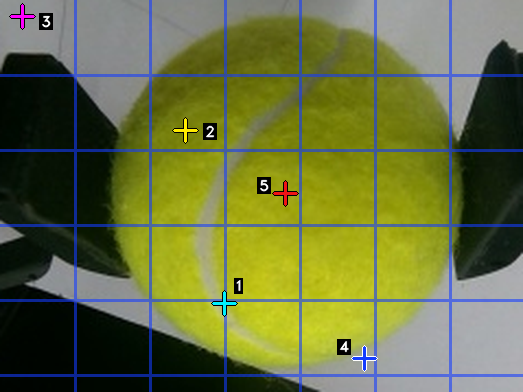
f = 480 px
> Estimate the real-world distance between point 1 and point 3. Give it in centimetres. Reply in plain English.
I'd say 22.2 cm.
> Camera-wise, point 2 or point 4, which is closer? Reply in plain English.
Point 2.
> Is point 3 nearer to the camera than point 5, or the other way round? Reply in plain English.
Point 5 is closer to the camera.
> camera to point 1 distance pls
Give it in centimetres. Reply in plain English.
Point 1 sits about 8.1 cm away.
